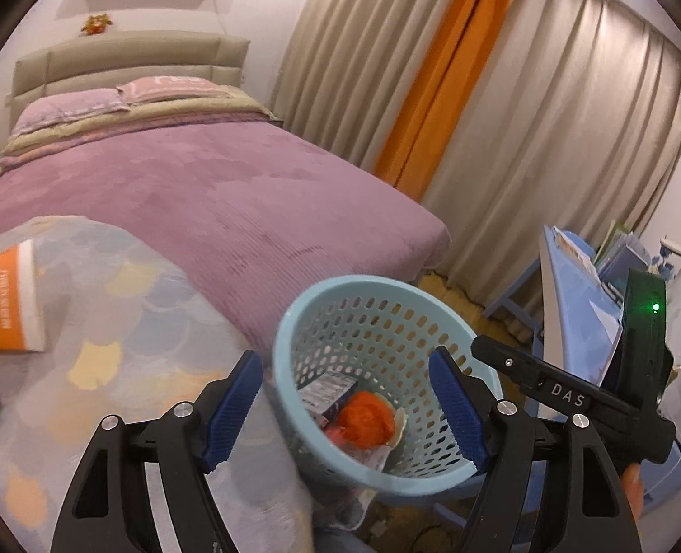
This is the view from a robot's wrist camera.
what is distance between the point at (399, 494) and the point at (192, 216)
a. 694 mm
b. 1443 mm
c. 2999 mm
a
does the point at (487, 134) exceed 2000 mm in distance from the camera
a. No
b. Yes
a
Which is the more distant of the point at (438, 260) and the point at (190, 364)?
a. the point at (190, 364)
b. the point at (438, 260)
b
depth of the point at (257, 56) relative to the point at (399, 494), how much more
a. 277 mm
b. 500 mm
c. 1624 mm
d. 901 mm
c
